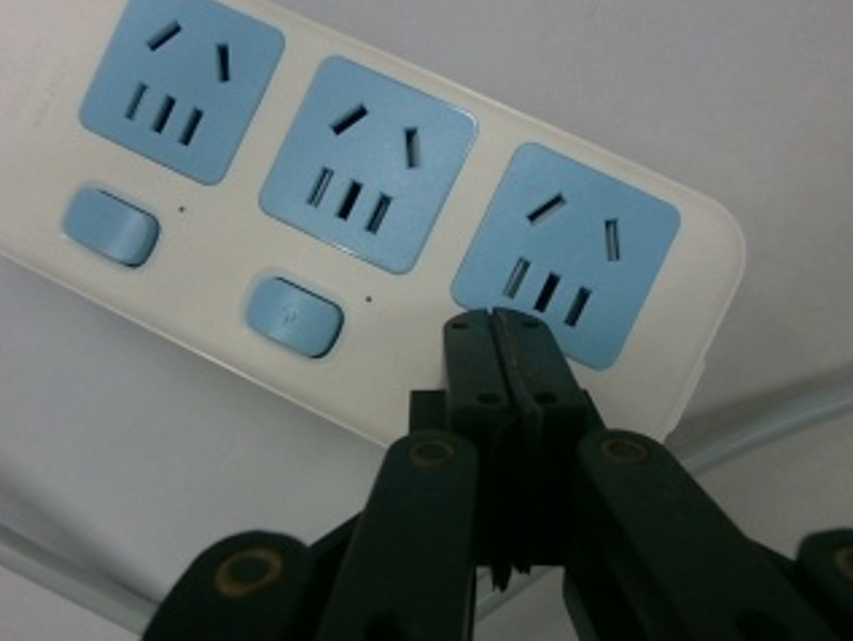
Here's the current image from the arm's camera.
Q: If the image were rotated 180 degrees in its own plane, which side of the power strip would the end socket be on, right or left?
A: left
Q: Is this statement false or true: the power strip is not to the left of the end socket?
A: false
